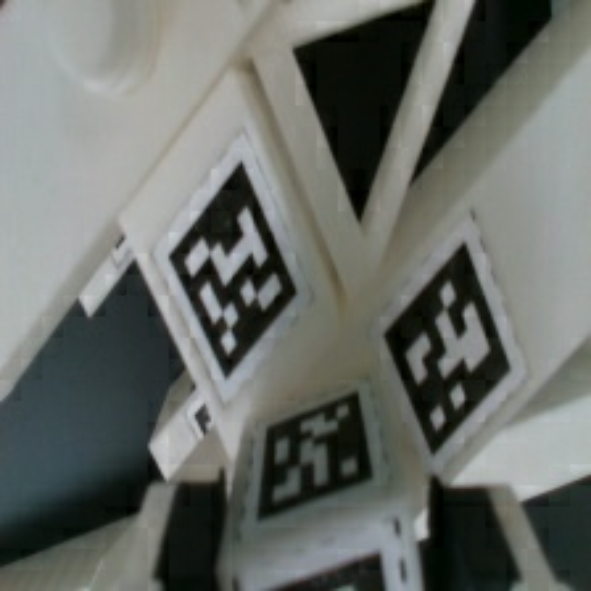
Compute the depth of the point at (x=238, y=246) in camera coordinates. roughly 9.0 cm
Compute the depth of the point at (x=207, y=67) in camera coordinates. roughly 8.4 cm
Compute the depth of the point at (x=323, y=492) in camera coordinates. roughly 7.0 cm
